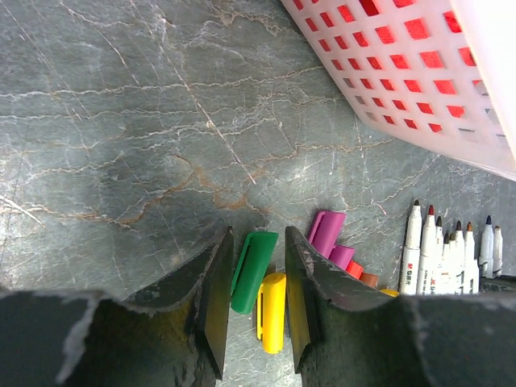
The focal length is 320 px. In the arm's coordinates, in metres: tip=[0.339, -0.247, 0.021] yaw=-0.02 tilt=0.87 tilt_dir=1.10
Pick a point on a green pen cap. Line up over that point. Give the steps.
Green pen cap: pixel (260, 242)
Where the gripper would land: (256, 232)
Error right in the picture ≈ 0.001 m
Error up in the picture ≈ -0.004 m
Picture right, in the arm's axes = (cos(yaw), sin(yaw)) = (cos(-0.02), sin(-0.02)) = (1.000, -0.020)
Picture up, in the arm's axes = (-sin(yaw), cos(yaw)) = (0.020, 1.000)
Move = error right * picture right + error up * picture up = 0.001 * (1.000, -0.020) + (-0.004) * (0.020, 1.000) = (0.001, -0.004) m
Goal = tip + move = (0.339, -0.247) + (0.001, -0.004) = (0.340, -0.251) m
Length of the move = sqrt(0.001^2 + (-0.004)^2) = 0.004 m
Lined up before moving (within 0.02 m)? 0.004 < 0.02, so yes
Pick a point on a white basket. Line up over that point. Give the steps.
White basket: pixel (397, 56)
Where the gripper would land: (256, 232)
Error right in the picture ≈ 0.023 m
Error up in the picture ≈ 0.068 m
Picture right, in the arm's axes = (cos(yaw), sin(yaw)) = (cos(-0.02), sin(-0.02)) = (1.000, -0.020)
Picture up, in the arm's axes = (-sin(yaw), cos(yaw)) = (0.020, 1.000)
Move = error right * picture right + error up * picture up = 0.023 * (1.000, -0.020) + 0.068 * (0.020, 1.000) = (0.024, 0.068) m
Goal = tip + move = (0.339, -0.247) + (0.024, 0.068) = (0.363, -0.179) m
Length of the move = sqrt(0.024^2 + 0.068^2) = 0.072 m
Lined up before moving (within 0.02 m)? 0.072 >= 0.02, so no
